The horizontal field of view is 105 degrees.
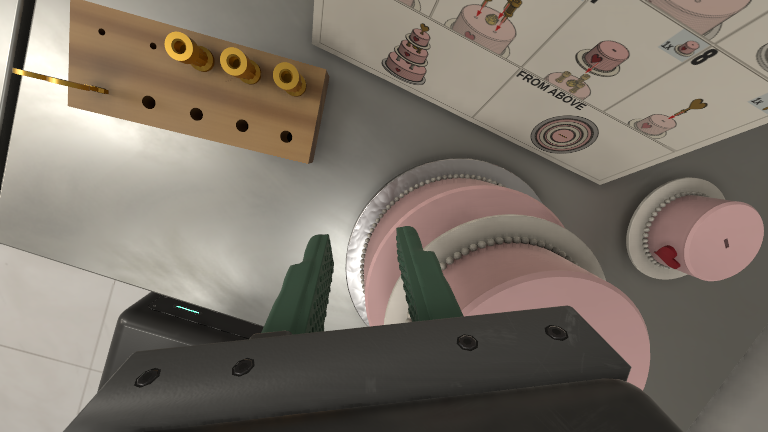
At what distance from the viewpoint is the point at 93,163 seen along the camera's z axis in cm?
35.8

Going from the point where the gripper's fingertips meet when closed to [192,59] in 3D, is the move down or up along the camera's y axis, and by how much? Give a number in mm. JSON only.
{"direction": "up", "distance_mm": 163}

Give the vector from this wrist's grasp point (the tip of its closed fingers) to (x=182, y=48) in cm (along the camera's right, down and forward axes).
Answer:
(-17.8, -17.4, 11.6)

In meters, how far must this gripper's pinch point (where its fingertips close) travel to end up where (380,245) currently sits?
0.155

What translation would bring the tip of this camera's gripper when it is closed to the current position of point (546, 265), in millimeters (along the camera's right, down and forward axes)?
(123, 18, 43)

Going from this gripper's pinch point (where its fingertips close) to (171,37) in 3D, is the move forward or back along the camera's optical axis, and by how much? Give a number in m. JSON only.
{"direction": "forward", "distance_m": 0.103}

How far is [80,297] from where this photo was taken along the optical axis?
1.150 meters

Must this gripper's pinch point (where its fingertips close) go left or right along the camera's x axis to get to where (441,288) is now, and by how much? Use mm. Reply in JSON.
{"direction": "right", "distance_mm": 31}

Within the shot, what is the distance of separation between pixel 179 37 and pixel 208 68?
0.042m

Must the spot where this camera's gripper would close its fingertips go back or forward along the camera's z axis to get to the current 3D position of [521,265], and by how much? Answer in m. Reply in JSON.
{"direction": "forward", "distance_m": 0.046}

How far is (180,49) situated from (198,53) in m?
0.017

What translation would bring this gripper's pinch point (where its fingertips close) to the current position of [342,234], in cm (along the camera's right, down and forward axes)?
(-4.6, 0.9, 24.1)

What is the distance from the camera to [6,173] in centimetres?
35.2

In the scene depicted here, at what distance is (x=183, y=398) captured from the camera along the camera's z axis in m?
0.060

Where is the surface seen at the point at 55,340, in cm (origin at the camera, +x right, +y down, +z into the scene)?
(-130.9, 49.6, 118.1)

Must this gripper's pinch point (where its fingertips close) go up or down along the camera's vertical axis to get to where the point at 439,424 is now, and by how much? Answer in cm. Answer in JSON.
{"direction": "down", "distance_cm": 1.9}

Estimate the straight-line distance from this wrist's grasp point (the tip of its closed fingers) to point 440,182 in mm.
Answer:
229

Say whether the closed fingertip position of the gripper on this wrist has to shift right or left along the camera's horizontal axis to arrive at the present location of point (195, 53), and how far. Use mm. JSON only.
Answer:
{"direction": "left", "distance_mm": 164}

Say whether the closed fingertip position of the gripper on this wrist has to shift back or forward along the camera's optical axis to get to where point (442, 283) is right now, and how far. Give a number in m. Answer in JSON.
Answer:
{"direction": "back", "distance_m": 0.054}

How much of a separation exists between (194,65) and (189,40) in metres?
0.041
